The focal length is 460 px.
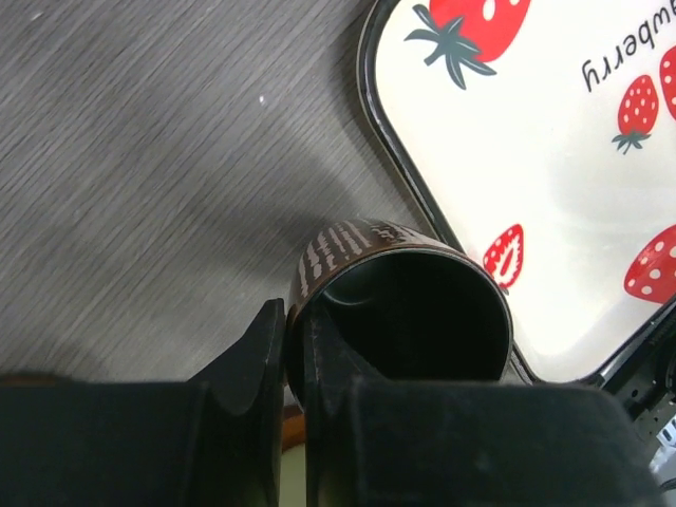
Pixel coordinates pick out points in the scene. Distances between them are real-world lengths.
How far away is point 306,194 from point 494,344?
0.114 meters

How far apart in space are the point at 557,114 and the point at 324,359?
0.230 m

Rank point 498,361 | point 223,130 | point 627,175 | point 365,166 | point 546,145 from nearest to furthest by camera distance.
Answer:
1. point 498,361
2. point 223,130
3. point 365,166
4. point 546,145
5. point 627,175

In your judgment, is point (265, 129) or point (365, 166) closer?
point (265, 129)

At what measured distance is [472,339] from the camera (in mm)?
153

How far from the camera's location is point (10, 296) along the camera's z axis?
0.591ft

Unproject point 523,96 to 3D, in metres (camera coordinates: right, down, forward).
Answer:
(0.097, -0.083, 0.249)

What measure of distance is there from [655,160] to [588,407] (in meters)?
0.327

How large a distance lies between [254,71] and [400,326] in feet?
0.414

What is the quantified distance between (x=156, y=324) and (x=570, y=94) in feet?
0.822

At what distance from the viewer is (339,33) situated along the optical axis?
0.680 ft

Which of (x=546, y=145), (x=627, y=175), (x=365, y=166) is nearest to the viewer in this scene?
(x=365, y=166)

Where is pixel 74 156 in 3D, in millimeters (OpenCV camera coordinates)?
(-108, -40, 177)

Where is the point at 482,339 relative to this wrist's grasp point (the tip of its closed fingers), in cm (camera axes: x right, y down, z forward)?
(6.1, 0.9, 0.0)

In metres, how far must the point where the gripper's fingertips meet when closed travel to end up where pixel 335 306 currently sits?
0.068

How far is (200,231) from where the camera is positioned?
205mm

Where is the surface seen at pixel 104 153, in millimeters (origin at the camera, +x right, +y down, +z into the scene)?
(-97, -42, 181)

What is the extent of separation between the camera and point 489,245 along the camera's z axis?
26.4 centimetres

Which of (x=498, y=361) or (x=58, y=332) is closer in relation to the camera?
(x=498, y=361)

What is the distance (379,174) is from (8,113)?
0.163m

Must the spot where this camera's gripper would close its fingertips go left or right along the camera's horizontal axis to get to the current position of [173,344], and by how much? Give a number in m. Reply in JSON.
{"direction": "left", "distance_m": 0.063}

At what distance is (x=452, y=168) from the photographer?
9.49 inches

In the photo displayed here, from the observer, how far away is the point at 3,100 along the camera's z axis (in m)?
0.163

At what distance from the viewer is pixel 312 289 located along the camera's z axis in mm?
126

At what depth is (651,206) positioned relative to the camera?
0.309 m

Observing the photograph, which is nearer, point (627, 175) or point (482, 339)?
point (482, 339)

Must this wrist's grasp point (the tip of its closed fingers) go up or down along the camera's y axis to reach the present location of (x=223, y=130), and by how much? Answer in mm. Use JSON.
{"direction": "up", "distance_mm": 73}
